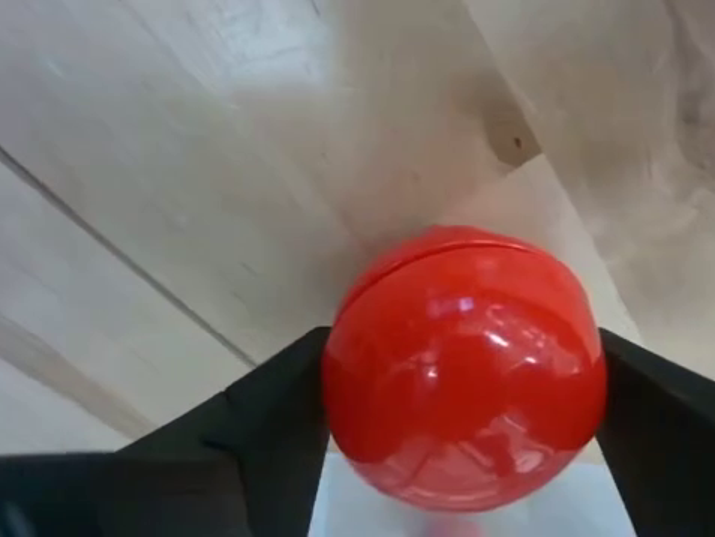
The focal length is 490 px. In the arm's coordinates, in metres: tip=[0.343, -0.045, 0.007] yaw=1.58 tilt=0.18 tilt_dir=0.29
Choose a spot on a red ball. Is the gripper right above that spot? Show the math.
Red ball: pixel (463, 365)
Spot straight below the gripper: (472, 351)
Gap right in the picture: about -0.005 m
Gap up in the picture: about 0.019 m (measured in the arm's xy plane; from this camera angle, the point appears below the landing spot)
Picture right, in the arm's axes = (cos(yaw), sin(yaw)) = (cos(1.58), sin(1.58)) = (-0.009, 1.000)
Picture up, in the arm's axes = (-sin(yaw), cos(yaw)) = (-1.000, -0.009)
Move = gap right * picture right + gap up * picture up = -0.005 * (-0.009, 1.000) + 0.019 * (-1.000, -0.009) = (-0.019, -0.005) m
New position = tip + move = (0.343, -0.045) + (-0.019, -0.005) = (0.324, -0.050) m
Distance to move = sqrt((-0.019)^2 + (-0.005)^2) = 0.01965 m
Lined up (within 0.02 m)? 0.01965 < 0.02, so yes
